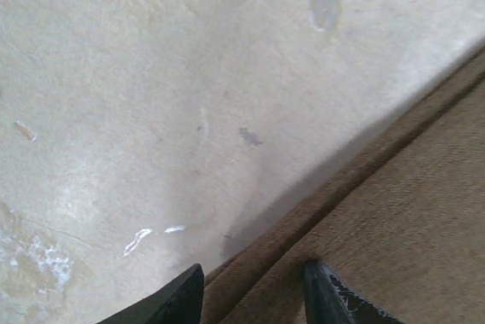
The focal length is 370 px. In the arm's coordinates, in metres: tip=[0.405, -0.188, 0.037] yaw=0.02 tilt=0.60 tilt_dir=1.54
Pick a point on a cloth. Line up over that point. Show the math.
Cloth: at (470, 223)
Spot straight below the gripper: (259, 252)
Gap right in the picture: about 0.098 m
Gap up in the picture: about 0.013 m
Picture right, in the arm's axes = (cos(yaw), sin(yaw)) = (cos(0.02), sin(0.02)) = (1.000, 0.020)
Picture up, in the arm's axes = (-sin(yaw), cos(yaw)) = (-0.020, 1.000)
Move = gap right * picture right + gap up * picture up = 0.098 * (1.000, 0.020) + 0.013 * (-0.020, 1.000) = (0.098, 0.015) m
Target = tip + move = (0.405, -0.188) + (0.098, 0.015) = (0.503, -0.173) m
Distance to move = sqrt(0.098^2 + 0.015^2) = 0.099 m
Lined up before moving (within 0.02 m)? 0.099 >= 0.02, so no
